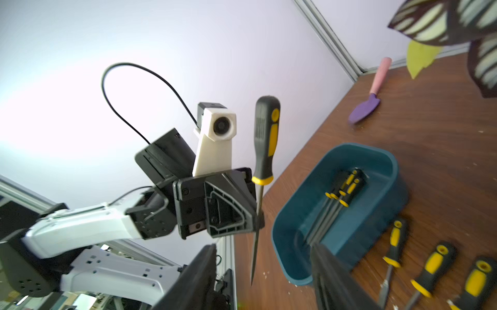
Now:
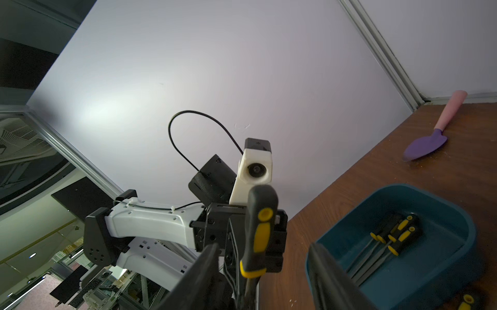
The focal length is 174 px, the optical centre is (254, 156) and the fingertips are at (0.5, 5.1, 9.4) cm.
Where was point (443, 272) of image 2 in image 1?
[376, 207]
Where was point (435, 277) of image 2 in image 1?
[371, 212]
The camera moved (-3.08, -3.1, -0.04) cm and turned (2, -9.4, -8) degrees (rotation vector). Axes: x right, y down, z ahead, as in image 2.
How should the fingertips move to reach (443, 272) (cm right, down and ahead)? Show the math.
In image 1: (376, 207)
Lens distortion: small, but non-square pixels can throw off triangulation
Depth by eye ~ 20.8 cm
Right of the camera ~ 22.6 cm
Down from the camera ~ 13.1 cm
From the fingertips = (right, down, depth) - fingertips = (22.6, 13.1, 20.8) - (0.5, 5.1, 9.4) = (22.1, 8.0, 11.4) cm
Would the fingertips close on that exact spot? no
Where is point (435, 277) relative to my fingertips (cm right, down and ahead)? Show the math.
In image 1: (371, 212)
Lens distortion: small, but non-square pixels can throw off triangulation
Depth by eye ~ 20.9 cm
Right of the camera ~ 21.8 cm
Down from the camera ~ 13.7 cm
From the fingertips = (right, down, depth) - fingertips = (21.8, 13.7, 20.9) - (0.5, 5.1, 9.4) = (21.3, 8.6, 11.5) cm
Would the fingertips close on that exact spot? no
